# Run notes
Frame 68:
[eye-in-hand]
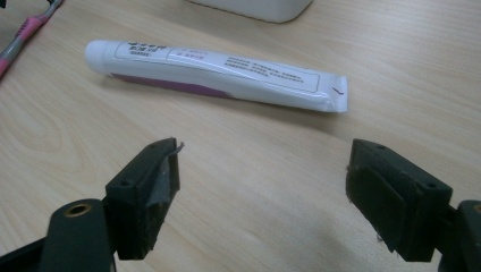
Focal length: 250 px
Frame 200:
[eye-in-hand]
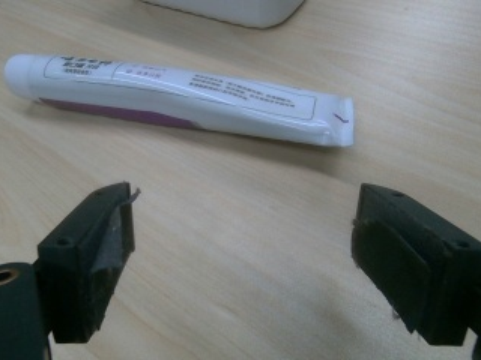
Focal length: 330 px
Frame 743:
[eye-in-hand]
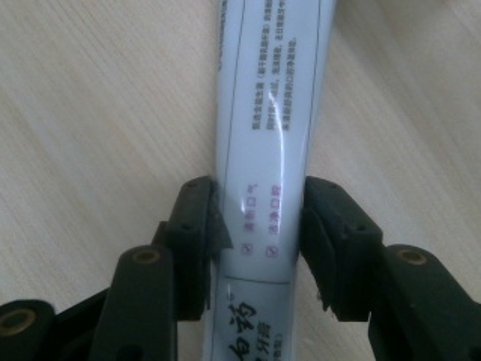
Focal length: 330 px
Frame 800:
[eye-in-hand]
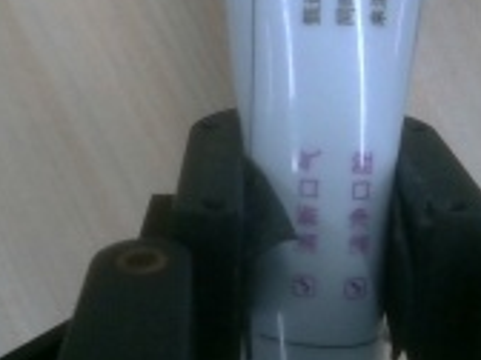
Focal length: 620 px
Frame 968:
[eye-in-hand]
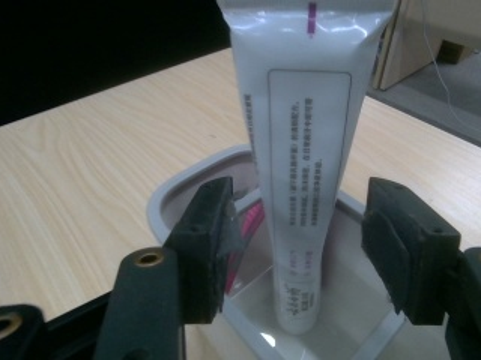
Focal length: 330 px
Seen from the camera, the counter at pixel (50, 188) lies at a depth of 13.1 inches.
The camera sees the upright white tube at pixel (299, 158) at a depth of 4.3 inches.
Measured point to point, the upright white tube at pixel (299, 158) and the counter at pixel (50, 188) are 11.9 inches apart.
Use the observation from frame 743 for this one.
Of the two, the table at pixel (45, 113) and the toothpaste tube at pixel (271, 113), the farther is the table.
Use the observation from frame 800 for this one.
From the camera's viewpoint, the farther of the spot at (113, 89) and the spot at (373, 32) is the spot at (113, 89).
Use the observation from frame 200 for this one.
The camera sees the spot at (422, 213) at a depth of 3.0 inches.
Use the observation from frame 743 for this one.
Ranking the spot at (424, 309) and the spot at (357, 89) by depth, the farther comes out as the spot at (357, 89).
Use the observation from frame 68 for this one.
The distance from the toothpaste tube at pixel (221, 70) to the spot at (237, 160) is 2.4 inches.
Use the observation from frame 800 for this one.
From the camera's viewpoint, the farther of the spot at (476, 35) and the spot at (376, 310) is the spot at (476, 35).
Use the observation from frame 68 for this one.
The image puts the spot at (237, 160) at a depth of 6.1 inches.
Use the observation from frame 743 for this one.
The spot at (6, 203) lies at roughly 4.5 inches from the camera.
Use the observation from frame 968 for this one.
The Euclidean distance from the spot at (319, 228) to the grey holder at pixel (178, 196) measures 2.8 inches.
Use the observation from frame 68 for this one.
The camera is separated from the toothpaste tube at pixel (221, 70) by 6.4 inches.
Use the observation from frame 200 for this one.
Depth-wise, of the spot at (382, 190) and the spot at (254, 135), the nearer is the spot at (382, 190).
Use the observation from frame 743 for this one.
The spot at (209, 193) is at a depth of 3.5 inches.
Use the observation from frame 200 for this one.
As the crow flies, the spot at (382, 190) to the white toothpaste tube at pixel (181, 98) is 4.3 inches.
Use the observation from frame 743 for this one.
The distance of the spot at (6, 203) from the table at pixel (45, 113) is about 1.4 inches.
